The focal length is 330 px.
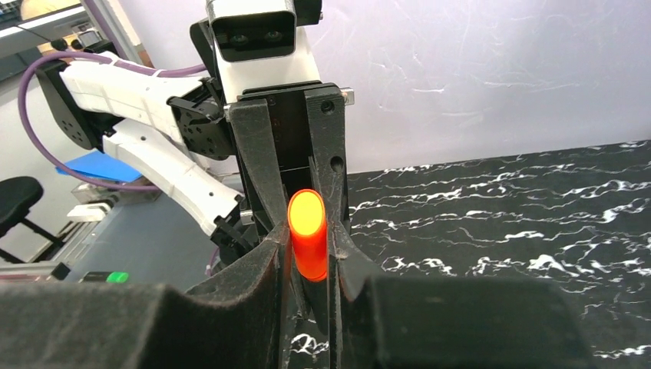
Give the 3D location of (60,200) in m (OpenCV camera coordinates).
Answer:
(-1.562, 0.072, 1.935)

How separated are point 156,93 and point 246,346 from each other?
0.334m

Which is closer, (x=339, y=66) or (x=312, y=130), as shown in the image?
(x=312, y=130)

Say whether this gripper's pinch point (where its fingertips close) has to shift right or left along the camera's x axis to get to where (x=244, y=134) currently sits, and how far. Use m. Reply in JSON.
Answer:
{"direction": "left", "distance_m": 0.037}

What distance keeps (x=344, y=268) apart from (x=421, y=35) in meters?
0.585

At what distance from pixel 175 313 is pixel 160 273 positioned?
67.6 cm

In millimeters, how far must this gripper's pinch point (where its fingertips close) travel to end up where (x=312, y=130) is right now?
64

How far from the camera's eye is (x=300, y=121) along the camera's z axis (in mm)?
202

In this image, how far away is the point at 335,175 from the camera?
19.3cm

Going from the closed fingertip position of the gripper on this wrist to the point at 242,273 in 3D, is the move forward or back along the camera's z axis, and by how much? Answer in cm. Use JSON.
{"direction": "back", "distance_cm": 6.4}

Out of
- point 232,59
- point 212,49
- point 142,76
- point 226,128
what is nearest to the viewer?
point 232,59

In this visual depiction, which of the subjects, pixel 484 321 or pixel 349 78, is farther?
pixel 349 78

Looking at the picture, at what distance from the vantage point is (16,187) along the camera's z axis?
130.6cm

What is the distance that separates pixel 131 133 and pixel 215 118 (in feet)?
0.742

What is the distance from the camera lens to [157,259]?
66.4 centimetres

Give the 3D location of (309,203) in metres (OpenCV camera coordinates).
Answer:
(-0.006, 0.006, 0.124)

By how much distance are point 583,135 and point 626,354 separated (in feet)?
1.415

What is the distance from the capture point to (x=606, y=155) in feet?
1.932

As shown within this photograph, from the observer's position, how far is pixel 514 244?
0.498 m

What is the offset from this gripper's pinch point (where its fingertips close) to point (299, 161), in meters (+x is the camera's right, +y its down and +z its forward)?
(-0.009, -0.035, 0.064)

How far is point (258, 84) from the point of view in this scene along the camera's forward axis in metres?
0.201

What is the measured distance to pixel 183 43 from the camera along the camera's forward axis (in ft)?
2.123

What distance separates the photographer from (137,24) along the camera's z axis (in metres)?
0.639

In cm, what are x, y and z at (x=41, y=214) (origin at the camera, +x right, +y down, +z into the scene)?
(-156.8, 14.4, 181.5)

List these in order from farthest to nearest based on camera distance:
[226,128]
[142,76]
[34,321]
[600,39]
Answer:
1. [600,39]
2. [142,76]
3. [226,128]
4. [34,321]

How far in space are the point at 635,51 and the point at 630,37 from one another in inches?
1.17
